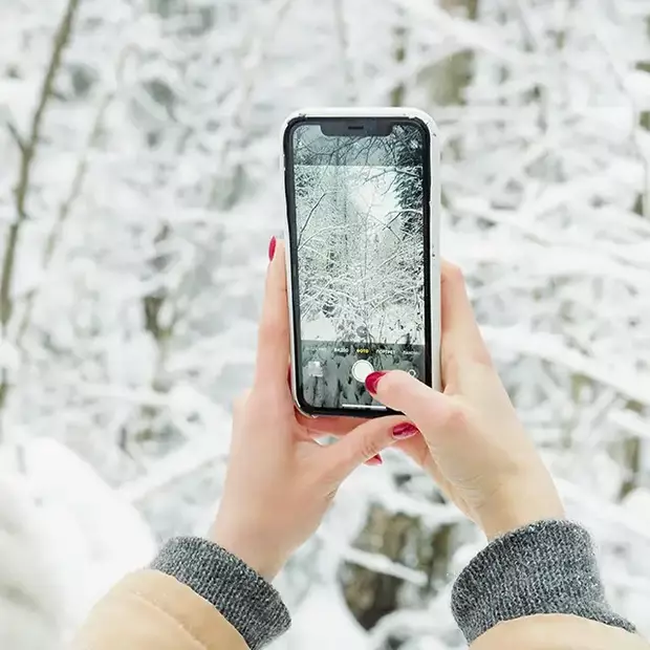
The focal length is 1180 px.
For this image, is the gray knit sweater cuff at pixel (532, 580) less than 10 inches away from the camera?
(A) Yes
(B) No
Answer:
B
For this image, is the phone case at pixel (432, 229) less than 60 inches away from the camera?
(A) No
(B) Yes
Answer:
B
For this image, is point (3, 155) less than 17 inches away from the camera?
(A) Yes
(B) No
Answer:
B
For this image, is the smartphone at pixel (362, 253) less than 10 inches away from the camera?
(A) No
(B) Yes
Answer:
A
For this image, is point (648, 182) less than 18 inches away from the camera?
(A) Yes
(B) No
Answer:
B
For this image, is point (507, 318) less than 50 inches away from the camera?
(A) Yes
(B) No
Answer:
A
